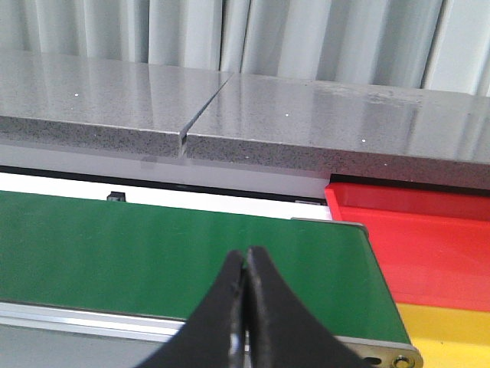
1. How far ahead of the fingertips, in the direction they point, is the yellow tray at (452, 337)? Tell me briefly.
The yellow tray at (452, 337) is 0.172 metres ahead.
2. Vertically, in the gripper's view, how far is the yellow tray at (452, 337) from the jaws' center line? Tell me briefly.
Offset is 0.185 metres down.
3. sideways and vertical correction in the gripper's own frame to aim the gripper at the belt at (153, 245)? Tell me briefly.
You'd move 0.082 metres left and 0.103 metres down.
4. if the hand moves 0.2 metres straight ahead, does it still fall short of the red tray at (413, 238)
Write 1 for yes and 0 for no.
1
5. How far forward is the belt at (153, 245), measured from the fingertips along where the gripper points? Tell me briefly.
0.190 metres ahead.
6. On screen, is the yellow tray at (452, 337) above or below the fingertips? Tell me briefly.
In the photo, the yellow tray at (452, 337) is below the fingertips.
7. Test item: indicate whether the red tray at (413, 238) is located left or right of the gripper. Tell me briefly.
From what I can see, right.
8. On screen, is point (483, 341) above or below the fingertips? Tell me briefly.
Point (483, 341) appears below the fingertips in the camera image.
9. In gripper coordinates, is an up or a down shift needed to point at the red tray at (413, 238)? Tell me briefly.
Move down.
